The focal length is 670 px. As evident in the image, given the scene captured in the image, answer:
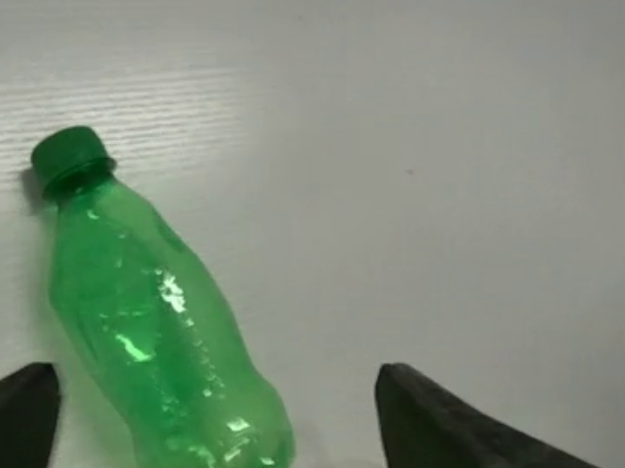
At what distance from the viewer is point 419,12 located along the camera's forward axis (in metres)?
0.412

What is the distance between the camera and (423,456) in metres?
0.115

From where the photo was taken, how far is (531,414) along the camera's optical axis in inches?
15.94

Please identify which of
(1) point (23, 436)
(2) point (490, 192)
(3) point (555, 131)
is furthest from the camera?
(3) point (555, 131)

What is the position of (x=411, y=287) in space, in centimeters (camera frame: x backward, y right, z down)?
(-37.2, 5.3, 3.0)

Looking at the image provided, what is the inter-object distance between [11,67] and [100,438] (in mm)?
161

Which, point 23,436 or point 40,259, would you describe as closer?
point 23,436

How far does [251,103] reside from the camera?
0.339 metres

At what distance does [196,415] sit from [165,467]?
2.2 centimetres

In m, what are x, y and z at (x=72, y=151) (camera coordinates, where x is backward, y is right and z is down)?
(-0.261, -0.094, -0.033)

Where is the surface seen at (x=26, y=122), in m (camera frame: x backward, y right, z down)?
(-0.278, -0.121, -0.047)

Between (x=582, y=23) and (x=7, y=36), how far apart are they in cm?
38.2

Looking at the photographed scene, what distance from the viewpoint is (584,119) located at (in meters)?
0.477

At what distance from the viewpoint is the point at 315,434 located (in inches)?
12.76

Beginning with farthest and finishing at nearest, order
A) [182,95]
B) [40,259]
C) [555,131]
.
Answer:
[555,131] > [182,95] > [40,259]

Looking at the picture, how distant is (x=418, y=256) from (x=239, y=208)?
4.35 inches

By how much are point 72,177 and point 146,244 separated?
42 mm

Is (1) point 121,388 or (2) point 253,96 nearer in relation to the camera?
(1) point 121,388

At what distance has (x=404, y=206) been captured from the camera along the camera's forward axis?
380mm

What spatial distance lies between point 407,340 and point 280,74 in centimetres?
15.5

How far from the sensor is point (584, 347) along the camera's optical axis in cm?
43.9

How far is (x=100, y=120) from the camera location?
296 mm

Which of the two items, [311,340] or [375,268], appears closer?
[311,340]
